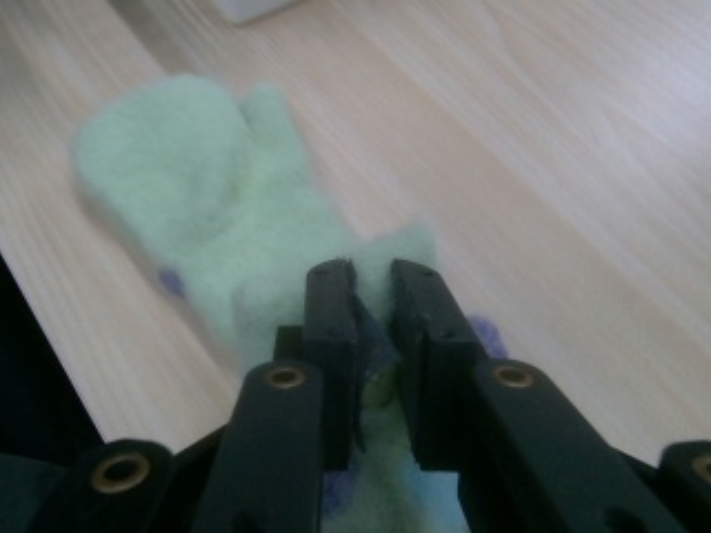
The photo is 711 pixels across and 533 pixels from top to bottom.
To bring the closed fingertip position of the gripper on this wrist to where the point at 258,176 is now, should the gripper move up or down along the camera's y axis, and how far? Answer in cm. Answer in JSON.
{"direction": "up", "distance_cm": 4.1}

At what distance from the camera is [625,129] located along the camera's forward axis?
22.9 centimetres

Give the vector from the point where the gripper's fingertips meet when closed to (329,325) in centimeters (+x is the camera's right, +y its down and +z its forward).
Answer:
(-0.5, 0.3, -3.5)

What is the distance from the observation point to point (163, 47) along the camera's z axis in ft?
0.733

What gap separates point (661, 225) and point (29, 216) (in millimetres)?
256

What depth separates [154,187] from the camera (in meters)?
0.172

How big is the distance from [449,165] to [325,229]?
0.236 ft

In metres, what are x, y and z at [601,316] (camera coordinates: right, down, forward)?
(0.092, 0.019, 0.188)

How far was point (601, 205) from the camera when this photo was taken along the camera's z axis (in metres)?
0.210

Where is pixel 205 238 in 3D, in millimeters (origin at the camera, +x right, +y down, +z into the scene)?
(-54, -10, 169)

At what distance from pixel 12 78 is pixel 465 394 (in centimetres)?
24.2

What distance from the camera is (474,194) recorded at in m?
0.206

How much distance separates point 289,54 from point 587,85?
14.4cm

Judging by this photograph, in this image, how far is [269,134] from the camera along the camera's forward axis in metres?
0.189

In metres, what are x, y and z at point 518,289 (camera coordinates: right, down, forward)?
(0.062, 0.009, 0.190)

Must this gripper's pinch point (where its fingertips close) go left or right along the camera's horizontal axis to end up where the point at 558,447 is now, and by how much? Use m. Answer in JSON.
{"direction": "right", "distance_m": 0.022}

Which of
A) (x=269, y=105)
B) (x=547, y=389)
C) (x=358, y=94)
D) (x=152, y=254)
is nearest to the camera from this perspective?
(x=547, y=389)

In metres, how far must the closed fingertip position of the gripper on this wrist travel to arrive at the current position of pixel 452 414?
0.043

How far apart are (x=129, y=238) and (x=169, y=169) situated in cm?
3.2

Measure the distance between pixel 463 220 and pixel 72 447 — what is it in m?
0.221

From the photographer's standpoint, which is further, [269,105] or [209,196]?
[269,105]

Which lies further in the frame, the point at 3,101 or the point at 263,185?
the point at 3,101

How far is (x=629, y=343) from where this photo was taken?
185mm

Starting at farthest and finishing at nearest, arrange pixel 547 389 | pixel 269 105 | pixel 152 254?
pixel 269 105 > pixel 152 254 > pixel 547 389

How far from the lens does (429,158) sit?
0.693ft

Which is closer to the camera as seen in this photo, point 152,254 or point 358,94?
point 152,254

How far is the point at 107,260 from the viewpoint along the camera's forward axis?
6.98 inches
